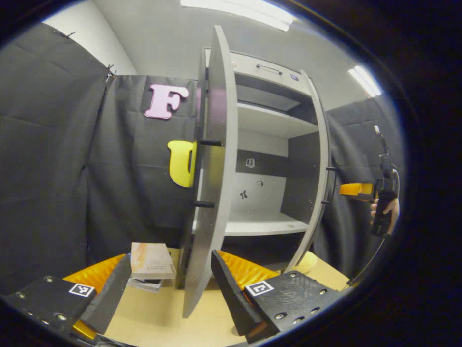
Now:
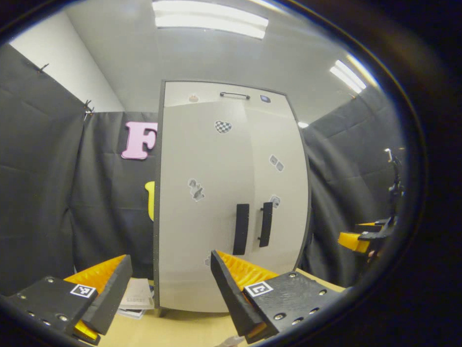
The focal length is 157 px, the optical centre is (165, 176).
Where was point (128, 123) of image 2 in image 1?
[152, 85]
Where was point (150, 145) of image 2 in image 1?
[174, 106]
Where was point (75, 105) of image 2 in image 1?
[98, 67]
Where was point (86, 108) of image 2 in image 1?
[108, 71]
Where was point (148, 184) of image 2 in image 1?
[171, 143]
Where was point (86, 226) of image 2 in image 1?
[103, 185]
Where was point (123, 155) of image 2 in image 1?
[146, 113]
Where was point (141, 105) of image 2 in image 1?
[160, 71]
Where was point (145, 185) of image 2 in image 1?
[167, 143]
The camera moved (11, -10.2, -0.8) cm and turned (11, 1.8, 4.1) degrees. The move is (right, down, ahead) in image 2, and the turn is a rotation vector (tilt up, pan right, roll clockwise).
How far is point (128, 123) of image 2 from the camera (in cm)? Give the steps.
Same point in image 1: (152, 85)
Lens distortion: too large to triangulate
Depth by eye ~ 113.2 cm
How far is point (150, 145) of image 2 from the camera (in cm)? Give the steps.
Same point in image 1: (174, 106)
Lens distortion: too large to triangulate
Depth by eye ~ 110.5 cm
